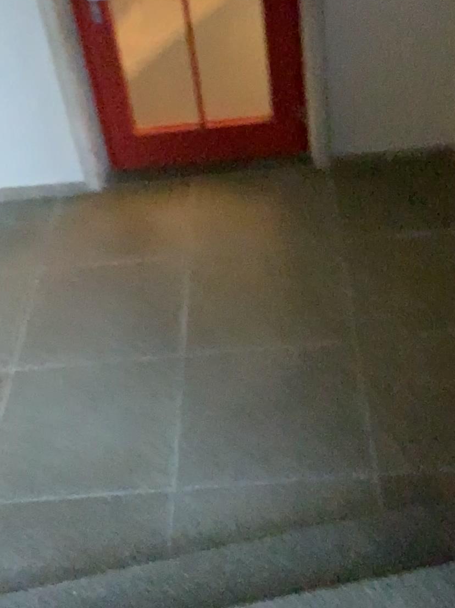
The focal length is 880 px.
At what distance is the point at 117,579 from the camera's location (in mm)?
2776

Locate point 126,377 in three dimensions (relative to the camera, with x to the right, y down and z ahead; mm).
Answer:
(-416, 301, 3655)

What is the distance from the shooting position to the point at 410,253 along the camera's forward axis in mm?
4013

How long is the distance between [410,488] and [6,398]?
1654 millimetres

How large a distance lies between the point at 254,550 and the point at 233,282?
1.47 metres

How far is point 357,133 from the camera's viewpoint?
176 inches

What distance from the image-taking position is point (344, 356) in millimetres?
3573

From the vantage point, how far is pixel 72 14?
421 centimetres

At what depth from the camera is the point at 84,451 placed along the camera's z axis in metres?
3.37

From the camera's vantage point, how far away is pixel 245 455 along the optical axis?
327cm

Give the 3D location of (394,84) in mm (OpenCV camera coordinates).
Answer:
(825, -1083, 4310)

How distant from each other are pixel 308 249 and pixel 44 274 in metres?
1.26

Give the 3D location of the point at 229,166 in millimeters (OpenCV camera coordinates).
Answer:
(11, -740, 4741)

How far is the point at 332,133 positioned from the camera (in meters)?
4.46

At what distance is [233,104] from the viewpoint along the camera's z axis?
469 centimetres
